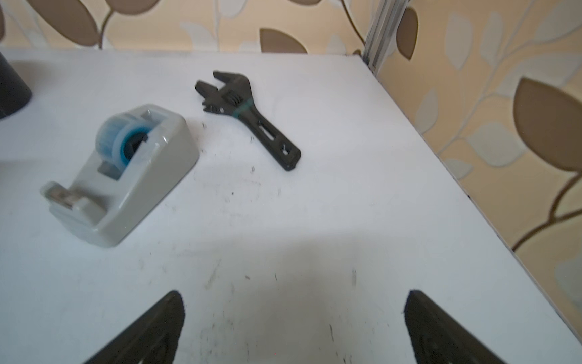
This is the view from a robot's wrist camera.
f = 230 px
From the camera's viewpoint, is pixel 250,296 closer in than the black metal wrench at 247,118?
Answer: Yes
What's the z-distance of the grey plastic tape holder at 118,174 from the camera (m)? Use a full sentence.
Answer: The depth of the grey plastic tape holder at 118,174 is 0.186 m.
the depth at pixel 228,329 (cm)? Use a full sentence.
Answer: The distance between the lens and pixel 228,329 is 16.3 cm.
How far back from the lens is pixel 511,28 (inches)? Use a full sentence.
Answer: Pixel 511,28 is at a depth of 10.2 in.
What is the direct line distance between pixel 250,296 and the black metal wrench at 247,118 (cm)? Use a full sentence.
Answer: Pixel 250,296 and the black metal wrench at 247,118 are 19.0 cm apart.
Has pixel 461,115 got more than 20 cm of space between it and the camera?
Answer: Yes
